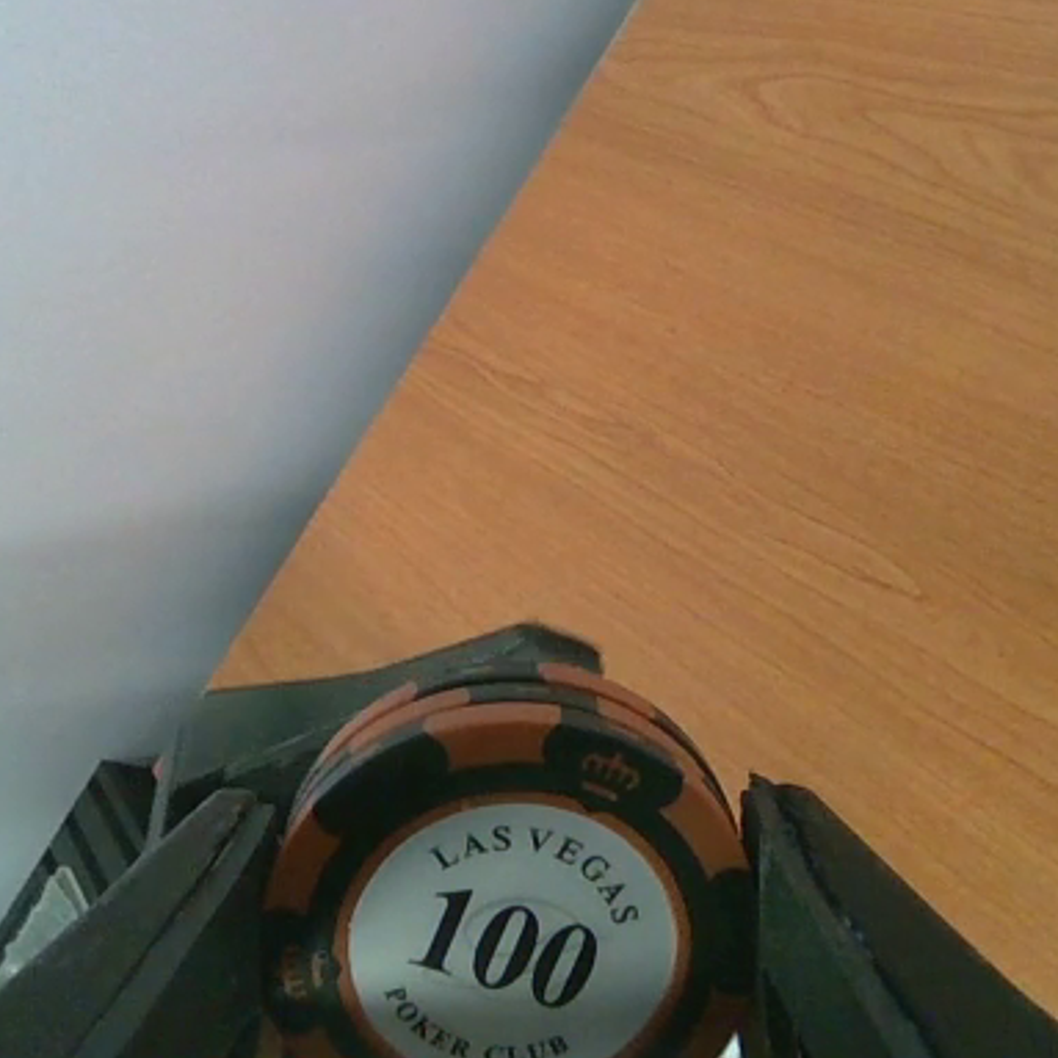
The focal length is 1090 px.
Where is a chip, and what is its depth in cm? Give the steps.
Position in the image: (509, 907)
Edge pixels: (266, 900), (749, 900)
Span in the image = 749 - 266 = 483 px
Real span ≈ 3.8 cm
Depth = focal length * real span / span in the image = 1090 * 3.8 / 483 = 8.6 cm
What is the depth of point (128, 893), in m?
0.068
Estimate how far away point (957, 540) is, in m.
0.408
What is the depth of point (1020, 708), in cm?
37.5
